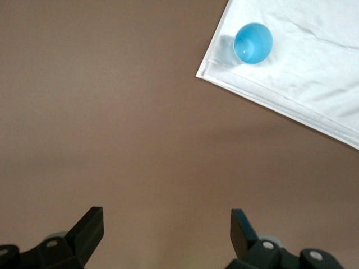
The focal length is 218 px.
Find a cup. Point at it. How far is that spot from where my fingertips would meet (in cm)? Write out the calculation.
Where the fingertips would meet: pixel (167, 218), depth ≈ 16.4 cm
Cup: pixel (253, 42), depth ≈ 47.2 cm
Ahead = object depth − fingertip depth = 47.2 − 16.4 = 30.8 cm
Right of the fingertips ≈ 16.6 cm
Down from the fingertips ≈ -26.8 cm
Straight-line distance = √(ahead² + right² + down²) = √(30.8² + 16.6² + (-26.8)²) = 44.1 cm
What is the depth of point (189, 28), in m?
0.486
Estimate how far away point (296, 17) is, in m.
0.478
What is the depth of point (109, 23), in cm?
48.5
